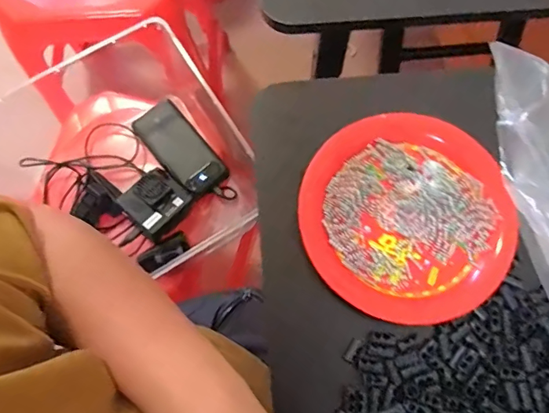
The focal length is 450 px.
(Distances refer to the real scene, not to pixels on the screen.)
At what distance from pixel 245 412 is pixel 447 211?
235mm

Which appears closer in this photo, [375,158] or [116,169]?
[375,158]

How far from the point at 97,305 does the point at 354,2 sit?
519 millimetres

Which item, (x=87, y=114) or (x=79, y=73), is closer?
(x=87, y=114)

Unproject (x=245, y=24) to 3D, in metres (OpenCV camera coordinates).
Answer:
(-0.085, -0.531, 1.320)

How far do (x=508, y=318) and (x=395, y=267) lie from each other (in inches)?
3.55

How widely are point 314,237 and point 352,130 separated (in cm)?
9.8

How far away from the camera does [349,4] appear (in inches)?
23.88

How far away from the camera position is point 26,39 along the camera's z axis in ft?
2.607

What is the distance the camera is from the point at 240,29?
1.322 meters

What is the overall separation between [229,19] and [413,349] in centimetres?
119.0

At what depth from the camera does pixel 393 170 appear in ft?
1.249

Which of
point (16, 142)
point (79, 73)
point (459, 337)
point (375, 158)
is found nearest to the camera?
point (459, 337)

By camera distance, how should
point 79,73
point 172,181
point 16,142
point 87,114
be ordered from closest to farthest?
1. point 172,181
2. point 87,114
3. point 16,142
4. point 79,73

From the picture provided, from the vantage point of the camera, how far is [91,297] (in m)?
0.265

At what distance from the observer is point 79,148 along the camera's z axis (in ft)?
2.312

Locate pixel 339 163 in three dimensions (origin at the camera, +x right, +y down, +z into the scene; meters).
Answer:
(0.054, -0.036, 0.380)

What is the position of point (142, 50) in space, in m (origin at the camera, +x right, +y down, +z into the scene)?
(-0.300, -0.354, 1.035)

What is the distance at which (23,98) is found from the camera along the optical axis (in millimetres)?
816

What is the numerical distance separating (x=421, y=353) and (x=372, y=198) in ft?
0.410

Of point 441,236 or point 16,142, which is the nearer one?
point 441,236

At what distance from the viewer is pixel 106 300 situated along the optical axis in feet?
0.876

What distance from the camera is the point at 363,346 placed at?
0.338 metres
